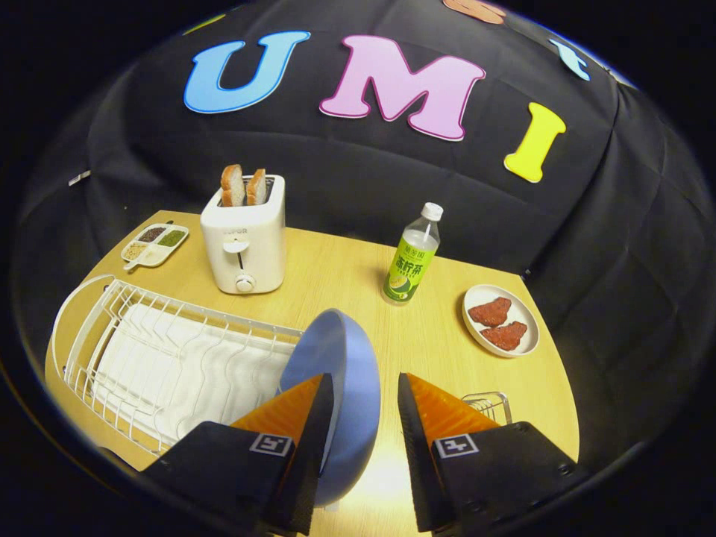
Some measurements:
the white dish at (500, 319) camera range: 0.417 meters.
distance the white dish at (500, 319) to point (467, 294): 0.093 meters.
point (452, 178) vs point (467, 294) closest: Point (467, 294).
true distance point (452, 178) to point (482, 356): 0.459 meters.
point (212, 226) distance from lens: 0.269 meters.
